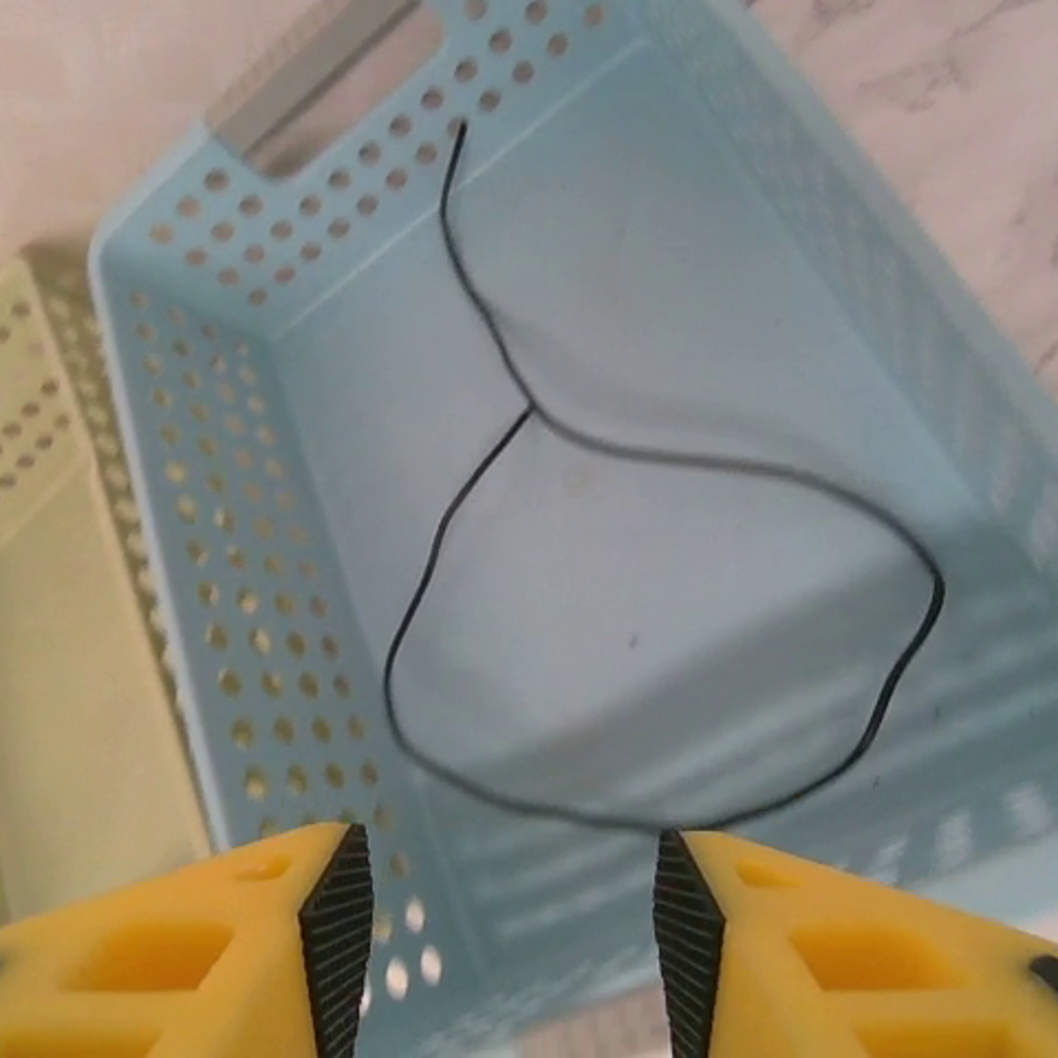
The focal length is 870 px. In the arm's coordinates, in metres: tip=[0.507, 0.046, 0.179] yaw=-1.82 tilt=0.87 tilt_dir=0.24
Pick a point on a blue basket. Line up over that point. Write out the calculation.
Blue basket: at (673, 640)
Going straight down, the gripper lands at: (812, 820)
Offset right in the image ≈ -0.034 m
Offset up in the image ≈ 0.050 m
Image right, in the arm's axes = (cos(yaw), sin(yaw)) = (cos(-1.82), sin(-1.82)) = (-0.247, -0.969)
Image up, in the arm's axes = (-sin(yaw), cos(yaw)) = (0.969, -0.247)
Move = offset right × image right + offset up × image up = -0.034 × (-0.247, -0.969) + 0.050 × (0.969, -0.247) = (0.057, 0.021) m
Target = tip + move = (0.507, 0.046) + (0.057, 0.021) = (0.564, 0.067) m
Length of the move = √(0.057² + 0.021²) = 0.061 m
Lined up to begin with (within 0.02 m)? 0.061 ≥ 0.02, so no
